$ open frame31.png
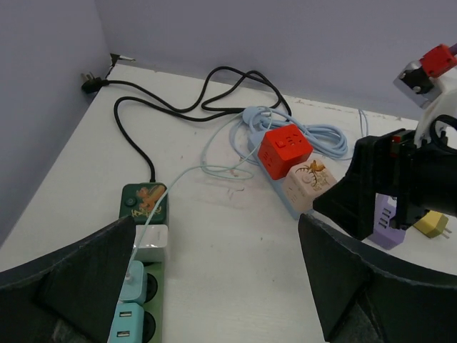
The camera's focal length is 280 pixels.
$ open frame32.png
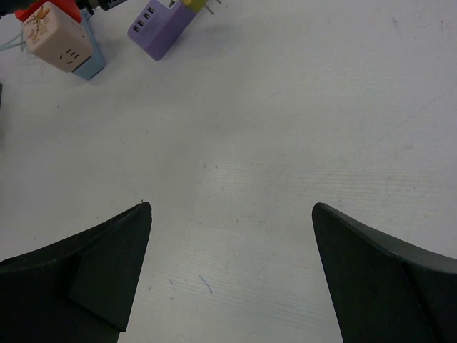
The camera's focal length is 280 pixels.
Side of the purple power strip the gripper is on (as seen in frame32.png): right
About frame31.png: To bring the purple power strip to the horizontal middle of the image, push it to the left.
